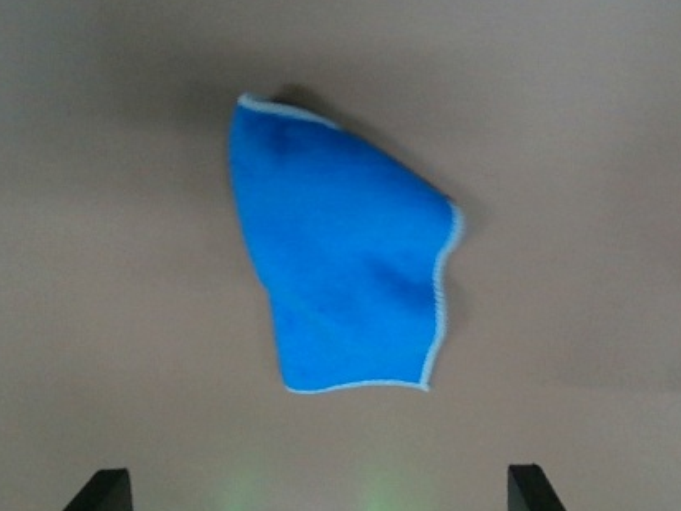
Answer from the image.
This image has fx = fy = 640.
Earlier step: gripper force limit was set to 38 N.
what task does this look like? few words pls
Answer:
Picking up or folding a cloth
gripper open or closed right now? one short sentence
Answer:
The gripper is open.
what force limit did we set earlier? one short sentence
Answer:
The gripper force limit was set to 38 N.
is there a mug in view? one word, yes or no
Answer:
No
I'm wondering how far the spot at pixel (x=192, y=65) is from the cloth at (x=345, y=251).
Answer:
approx. 13.5 centimeters
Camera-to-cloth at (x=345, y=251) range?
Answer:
approx. 38.3 centimeters
